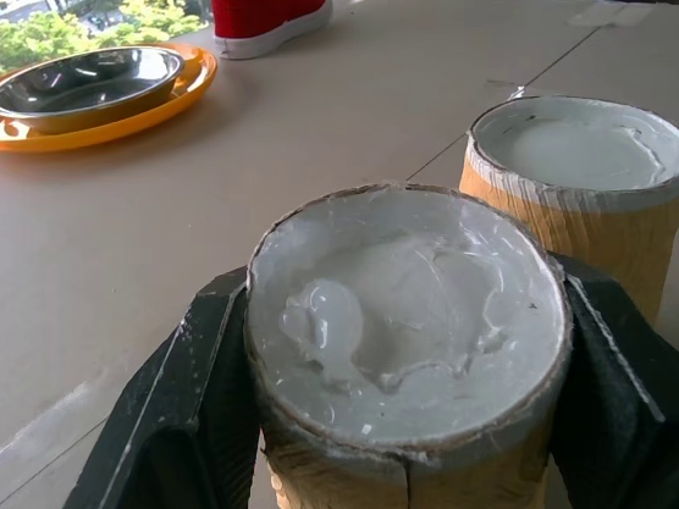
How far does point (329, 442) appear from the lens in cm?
6.3

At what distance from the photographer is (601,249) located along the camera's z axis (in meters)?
0.11

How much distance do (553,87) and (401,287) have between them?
340mm

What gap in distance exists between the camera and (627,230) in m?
0.11

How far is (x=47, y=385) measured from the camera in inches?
7.37

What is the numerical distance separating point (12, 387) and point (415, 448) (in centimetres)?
18.9

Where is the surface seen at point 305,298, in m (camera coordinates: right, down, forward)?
(-0.005, 0.007, 0.080)

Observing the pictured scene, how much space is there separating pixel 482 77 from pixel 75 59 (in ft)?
1.16

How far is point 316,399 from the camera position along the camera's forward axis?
0.220 ft

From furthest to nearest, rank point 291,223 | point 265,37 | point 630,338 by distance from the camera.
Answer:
1. point 265,37
2. point 291,223
3. point 630,338

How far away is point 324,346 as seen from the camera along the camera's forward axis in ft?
0.24

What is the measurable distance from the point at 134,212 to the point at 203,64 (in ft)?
0.61

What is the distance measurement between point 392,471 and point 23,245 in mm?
275

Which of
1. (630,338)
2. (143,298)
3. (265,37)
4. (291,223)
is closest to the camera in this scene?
(630,338)

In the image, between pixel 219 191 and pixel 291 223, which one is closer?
pixel 291 223

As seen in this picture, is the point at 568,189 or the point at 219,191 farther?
the point at 219,191

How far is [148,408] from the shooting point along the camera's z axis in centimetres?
6.2

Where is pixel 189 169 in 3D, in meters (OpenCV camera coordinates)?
(-0.097, -0.056, 0.313)

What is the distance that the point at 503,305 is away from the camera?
76mm

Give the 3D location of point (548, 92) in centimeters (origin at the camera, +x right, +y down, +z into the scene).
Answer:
(15.5, -12.0, 35.0)

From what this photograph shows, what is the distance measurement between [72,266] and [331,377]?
0.727ft

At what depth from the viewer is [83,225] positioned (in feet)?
0.90

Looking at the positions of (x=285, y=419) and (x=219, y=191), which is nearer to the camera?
(x=285, y=419)
